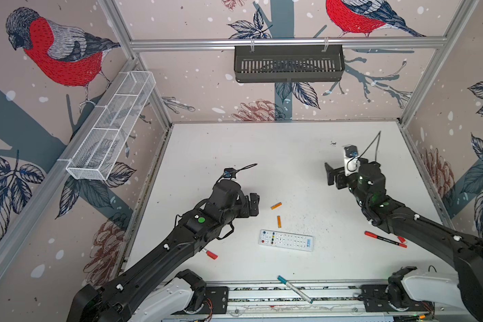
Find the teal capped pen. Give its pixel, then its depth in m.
(279, 277), 0.787 m
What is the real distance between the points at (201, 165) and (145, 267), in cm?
64.5
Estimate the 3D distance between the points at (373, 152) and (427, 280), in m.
0.624
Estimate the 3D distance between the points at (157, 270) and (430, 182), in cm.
107.9
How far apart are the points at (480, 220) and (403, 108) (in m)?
0.598
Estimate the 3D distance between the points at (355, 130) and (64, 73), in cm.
114.3
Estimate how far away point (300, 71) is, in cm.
108.7
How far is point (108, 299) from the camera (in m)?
0.413
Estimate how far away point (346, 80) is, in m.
1.118
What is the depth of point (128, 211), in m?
0.979
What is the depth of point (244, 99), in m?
1.203
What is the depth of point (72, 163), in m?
0.659
